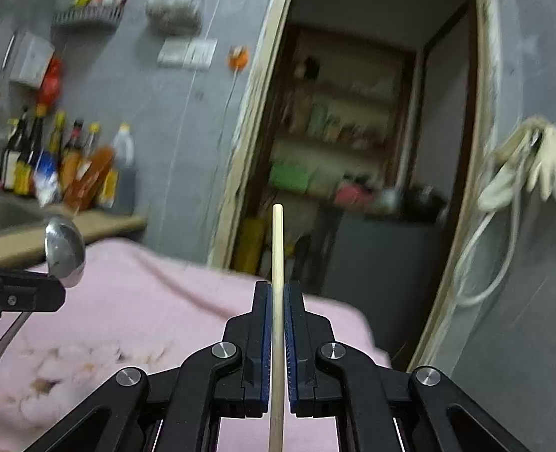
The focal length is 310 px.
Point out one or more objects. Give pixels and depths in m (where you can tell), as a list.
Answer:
- wooden chopstick [276,246]
- hose [515,229]: 0.631 m
- spoon [64,249]: 0.142 m
- doorway [366,157]: 2.074 m

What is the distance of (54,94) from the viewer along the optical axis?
74.8 cm

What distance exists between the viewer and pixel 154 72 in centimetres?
78.1

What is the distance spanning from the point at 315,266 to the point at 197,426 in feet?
4.491

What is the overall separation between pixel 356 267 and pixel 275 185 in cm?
94.7

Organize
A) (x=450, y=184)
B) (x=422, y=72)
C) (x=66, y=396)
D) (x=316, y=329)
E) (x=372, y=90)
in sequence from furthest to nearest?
(x=372, y=90) → (x=422, y=72) → (x=450, y=184) → (x=66, y=396) → (x=316, y=329)

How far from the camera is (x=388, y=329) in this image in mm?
1252

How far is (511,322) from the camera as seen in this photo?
2.054 feet

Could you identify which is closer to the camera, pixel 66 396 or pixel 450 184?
pixel 66 396

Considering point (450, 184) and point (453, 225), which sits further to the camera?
point (450, 184)

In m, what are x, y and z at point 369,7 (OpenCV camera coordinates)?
(0.634, -1.478, 1.642)

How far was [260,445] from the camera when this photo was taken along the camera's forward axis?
0.624 feet

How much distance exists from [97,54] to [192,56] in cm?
37.0

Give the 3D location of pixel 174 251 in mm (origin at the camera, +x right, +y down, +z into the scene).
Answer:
(-297, 75, 853)

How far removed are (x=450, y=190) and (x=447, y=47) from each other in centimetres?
89.2

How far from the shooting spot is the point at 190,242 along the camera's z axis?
84.8 cm

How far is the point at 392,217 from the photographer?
120.7 centimetres

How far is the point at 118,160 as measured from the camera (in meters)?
0.734
